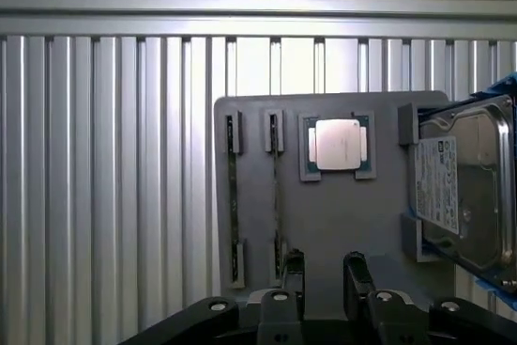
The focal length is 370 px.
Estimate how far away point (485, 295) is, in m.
0.336
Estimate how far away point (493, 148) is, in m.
0.188
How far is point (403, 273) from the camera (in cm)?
32.2
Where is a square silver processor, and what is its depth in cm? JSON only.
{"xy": [337, 139], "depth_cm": 30.9}
